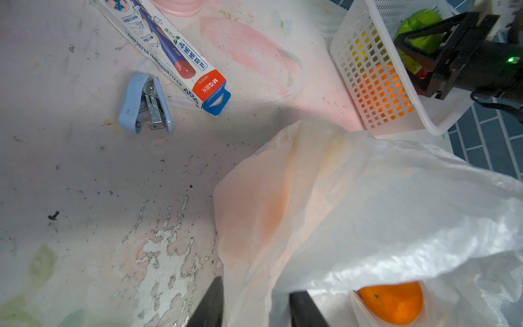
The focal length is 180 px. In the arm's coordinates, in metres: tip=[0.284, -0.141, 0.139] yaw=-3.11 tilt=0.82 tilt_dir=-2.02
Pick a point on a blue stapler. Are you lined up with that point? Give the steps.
Blue stapler: pixel (144, 93)
Where the gripper would land, going straight down: (204, 248)
Offset right in the picture: about -0.077 m
Offset up in the picture: about 0.156 m
Picture right, in the arm's axes = (cos(yaw), sin(yaw)) = (cos(-3.11), sin(-3.11)) = (-1.000, -0.032)
Picture up, in the arm's axes = (-sin(yaw), cos(yaw)) = (0.032, -1.000)
Move = offset right * picture right + offset up * picture up = -0.077 * (-1.000, -0.032) + 0.156 * (0.032, -1.000) = (0.082, -0.154) m
Target = tip + move = (0.284, -0.141) + (0.082, -0.154) = (0.366, -0.295) m
Length of the move = sqrt(0.082^2 + (-0.154)^2) = 0.174 m
Lined up (within 0.02 m)? 0.174 >= 0.02, so no
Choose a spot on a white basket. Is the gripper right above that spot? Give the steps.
White basket: pixel (364, 52)
Where the gripper would land, going straight down: (204, 248)
Offset right in the picture: about 0.238 m
Offset up in the picture: about 0.293 m
Picture right, in the arm's axes = (cos(yaw), sin(yaw)) = (cos(-3.11), sin(-3.11)) = (-1.000, -0.032)
Picture up, in the arm's axes = (-sin(yaw), cos(yaw)) = (0.032, -1.000)
Move = offset right * picture right + offset up * picture up = 0.238 * (-1.000, -0.032) + 0.293 * (0.032, -1.000) = (-0.229, -0.301) m
Target = tip + move = (0.284, -0.141) + (-0.229, -0.301) = (0.055, -0.442) m
Length of the move = sqrt((-0.229)^2 + (-0.301)^2) = 0.378 m
Lined up (within 0.02 m)? 0.378 >= 0.02, so no
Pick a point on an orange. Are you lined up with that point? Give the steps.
Orange: pixel (395, 302)
Where the gripper would land, going straight down: (204, 248)
Offset right in the picture: about 0.230 m
Offset up in the picture: about -0.066 m
Picture right, in the arm's axes = (cos(yaw), sin(yaw)) = (cos(-3.11), sin(-3.11)) = (-1.000, -0.032)
Picture up, in the arm's axes = (-sin(yaw), cos(yaw)) = (0.032, -1.000)
Move = offset right * picture right + offset up * picture up = 0.230 * (-1.000, -0.032) + (-0.066) * (0.032, -1.000) = (-0.232, 0.059) m
Target = tip + move = (0.284, -0.141) + (-0.232, 0.059) = (0.052, -0.082) m
Length of the move = sqrt((-0.232)^2 + 0.059^2) = 0.239 m
Lined up (within 0.02 m)? 0.239 >= 0.02, so no
